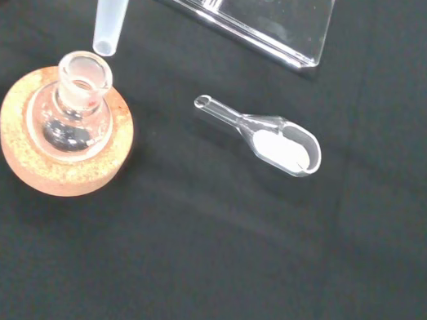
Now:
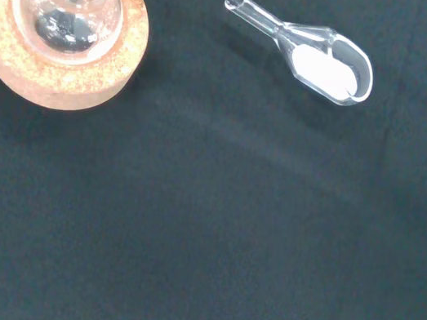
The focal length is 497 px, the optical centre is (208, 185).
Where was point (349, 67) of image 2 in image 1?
[301, 145]
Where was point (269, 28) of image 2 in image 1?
[232, 119]
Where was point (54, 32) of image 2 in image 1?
[59, 137]
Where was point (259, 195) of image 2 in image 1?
[233, 256]
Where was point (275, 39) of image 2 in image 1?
[237, 128]
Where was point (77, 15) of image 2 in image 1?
[76, 127]
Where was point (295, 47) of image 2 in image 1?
[254, 133]
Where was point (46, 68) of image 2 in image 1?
[53, 165]
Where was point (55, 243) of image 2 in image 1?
[62, 306]
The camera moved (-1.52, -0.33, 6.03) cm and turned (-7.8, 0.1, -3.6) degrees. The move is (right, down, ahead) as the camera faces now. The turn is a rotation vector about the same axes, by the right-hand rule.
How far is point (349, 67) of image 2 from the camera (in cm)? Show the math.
In image 1: (301, 145)
Lens distortion: small
Corrected for the turn = (301, 145) rotated by (7.8, -0.1, 3.6) degrees = (306, 82)
Disparity in x = 306 - 349 = -43 px
Pixels from centre = 306 - 208 = 98 px
Depth = (focal length × move right - pixels from centre × move ahead) / disparity = (497 × (-1.52) - 98 × 6.03) / (-43) = (-755.44 - 590.94) / (-43) = -1346.38 / (-43) = 31.3 cm
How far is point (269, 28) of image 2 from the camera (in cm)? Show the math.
In image 1: (232, 119)
Lens distortion: small
Corrected for the turn = (232, 119) rotated by (7.8, -0.1, 3.6) degrees = (238, 50)
Disparity in x = 238 - 269 = -31 px
Pixels from centre = 238 - 208 = 30 px
Depth = (focal length × move right - pixels from centre × move ahead) / disparity = (497 × (-1.52) - 30 × 6.03) / (-31) = (-755.44 - 180.9) / (-31) = -936.34 / (-31) = 30.2 cm
